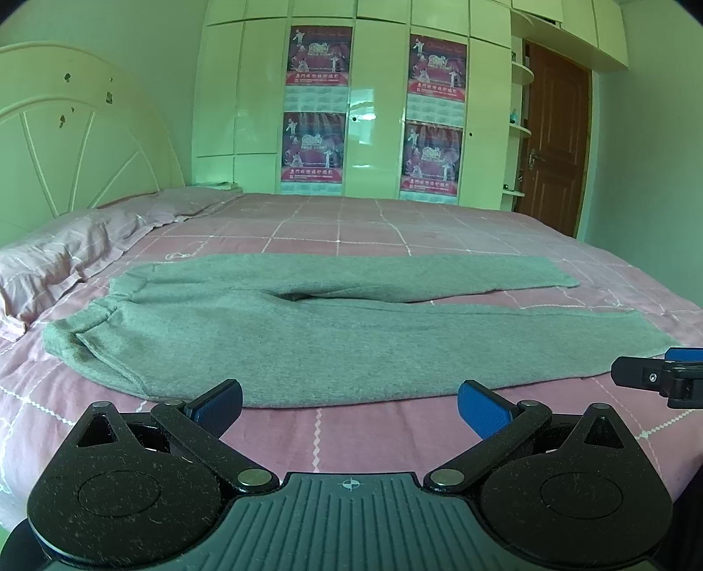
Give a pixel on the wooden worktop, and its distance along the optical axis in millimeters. No wooden worktop in this image
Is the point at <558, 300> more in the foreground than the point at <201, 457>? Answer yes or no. No
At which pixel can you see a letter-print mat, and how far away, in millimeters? Not in view
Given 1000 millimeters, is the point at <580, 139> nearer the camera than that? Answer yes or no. No
